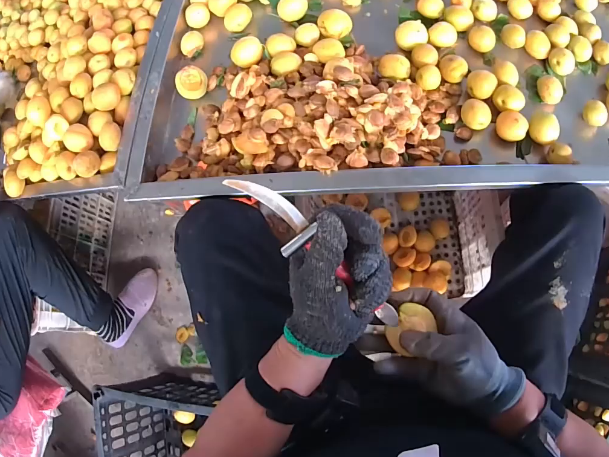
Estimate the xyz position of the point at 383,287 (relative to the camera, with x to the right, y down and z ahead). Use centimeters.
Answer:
(6.3, 4.8, 29.4)

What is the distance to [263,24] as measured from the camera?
0.627 metres

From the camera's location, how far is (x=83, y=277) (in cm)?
73.2

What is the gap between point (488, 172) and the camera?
16.91 inches

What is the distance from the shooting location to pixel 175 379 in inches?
34.04

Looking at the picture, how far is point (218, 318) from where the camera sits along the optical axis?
0.419 meters

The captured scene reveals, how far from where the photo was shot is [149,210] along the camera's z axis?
3.258ft

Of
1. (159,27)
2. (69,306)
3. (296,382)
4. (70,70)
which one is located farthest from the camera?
(69,306)

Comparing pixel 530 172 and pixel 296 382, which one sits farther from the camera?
pixel 530 172

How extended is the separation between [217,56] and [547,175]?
1.991 ft

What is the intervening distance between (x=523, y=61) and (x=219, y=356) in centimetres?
64.0

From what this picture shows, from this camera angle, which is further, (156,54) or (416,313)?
(156,54)

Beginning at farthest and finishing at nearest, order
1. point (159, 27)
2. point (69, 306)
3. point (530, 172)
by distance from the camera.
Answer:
1. point (69, 306)
2. point (159, 27)
3. point (530, 172)

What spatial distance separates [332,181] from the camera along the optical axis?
44.5cm

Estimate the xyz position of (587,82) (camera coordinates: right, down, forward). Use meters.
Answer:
(0.488, -0.249, 0.467)

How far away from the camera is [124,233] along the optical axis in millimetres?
978

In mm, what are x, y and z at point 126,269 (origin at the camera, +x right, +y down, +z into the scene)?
(-497, 117, 952)

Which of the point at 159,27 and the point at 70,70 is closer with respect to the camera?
the point at 70,70

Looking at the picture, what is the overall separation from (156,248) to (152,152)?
1.473ft

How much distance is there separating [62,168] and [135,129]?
145mm

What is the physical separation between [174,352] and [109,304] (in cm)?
20.6

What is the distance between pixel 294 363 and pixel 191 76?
1.492 feet

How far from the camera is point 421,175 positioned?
43.1 centimetres
